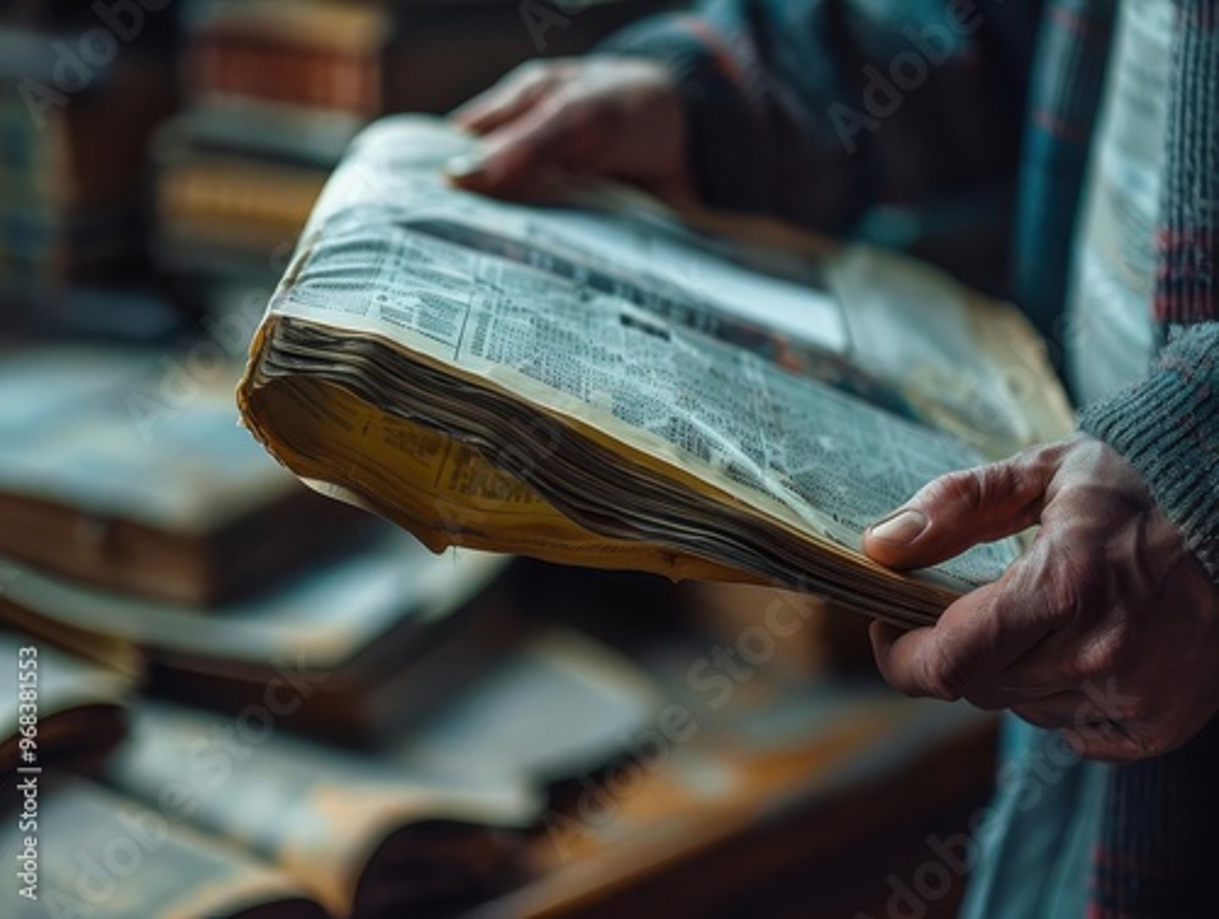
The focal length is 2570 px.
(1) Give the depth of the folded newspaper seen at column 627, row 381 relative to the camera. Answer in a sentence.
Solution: It's about 1018 mm away.
